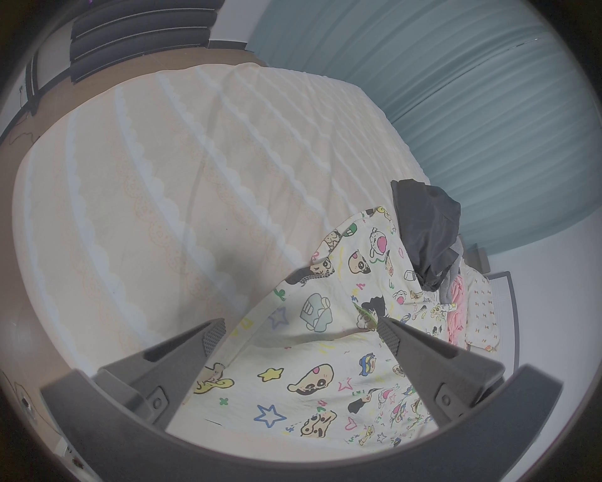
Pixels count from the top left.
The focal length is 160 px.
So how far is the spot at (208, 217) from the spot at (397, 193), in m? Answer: 0.437 m
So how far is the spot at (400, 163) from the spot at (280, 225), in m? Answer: 0.643 m
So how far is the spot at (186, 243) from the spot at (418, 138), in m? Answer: 1.575 m
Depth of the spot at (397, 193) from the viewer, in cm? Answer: 38.7 cm
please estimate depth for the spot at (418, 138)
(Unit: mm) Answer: 983 mm
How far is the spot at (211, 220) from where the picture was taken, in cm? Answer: 14.5 cm
